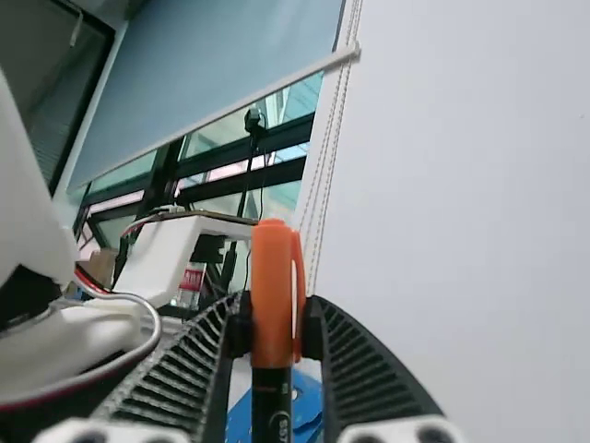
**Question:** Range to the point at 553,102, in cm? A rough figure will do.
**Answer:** About 50cm.

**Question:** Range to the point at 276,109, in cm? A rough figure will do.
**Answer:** About 105cm.

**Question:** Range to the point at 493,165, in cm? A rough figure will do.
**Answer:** About 53cm.

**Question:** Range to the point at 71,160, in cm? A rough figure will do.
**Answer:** About 170cm.

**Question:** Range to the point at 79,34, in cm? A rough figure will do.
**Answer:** About 173cm.

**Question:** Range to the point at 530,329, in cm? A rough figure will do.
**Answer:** About 43cm.

